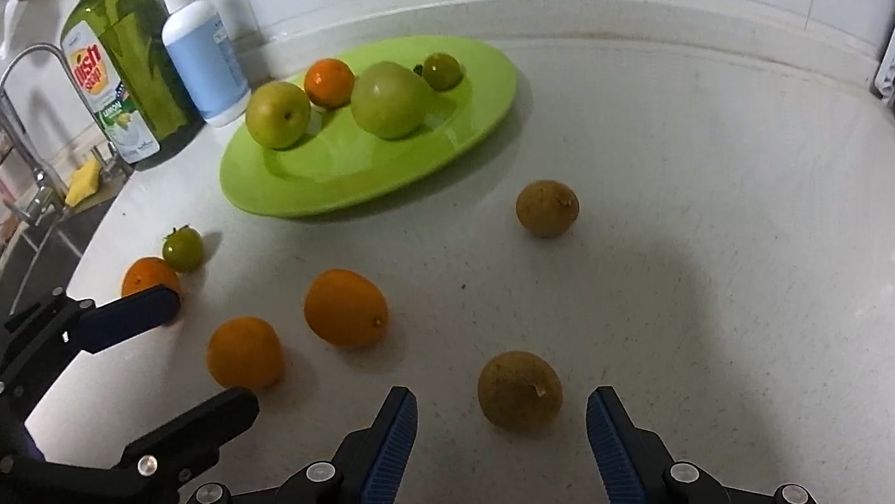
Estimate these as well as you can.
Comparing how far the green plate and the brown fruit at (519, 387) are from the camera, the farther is the green plate.
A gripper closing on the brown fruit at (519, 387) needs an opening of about 0.028 m.
